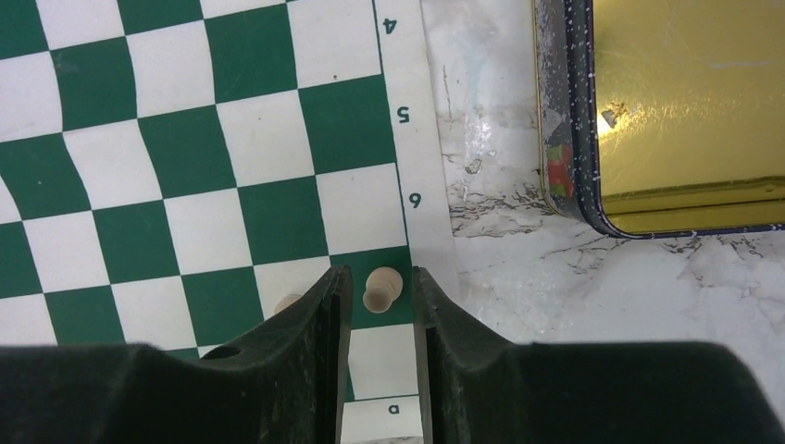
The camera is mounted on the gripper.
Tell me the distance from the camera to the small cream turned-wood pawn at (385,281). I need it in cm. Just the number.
17.5
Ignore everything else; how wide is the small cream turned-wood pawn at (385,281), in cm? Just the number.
1.5
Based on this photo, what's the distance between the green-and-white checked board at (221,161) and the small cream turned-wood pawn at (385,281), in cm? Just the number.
9.1
